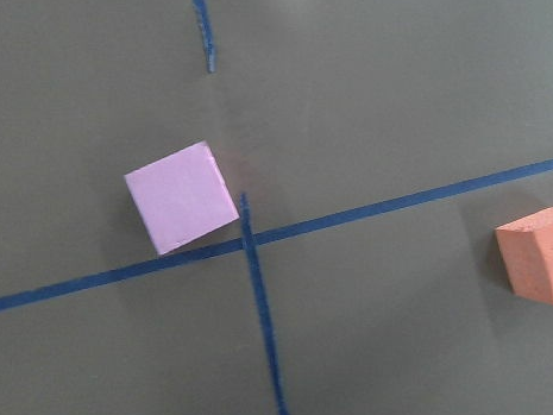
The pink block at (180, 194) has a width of 5.9cm.
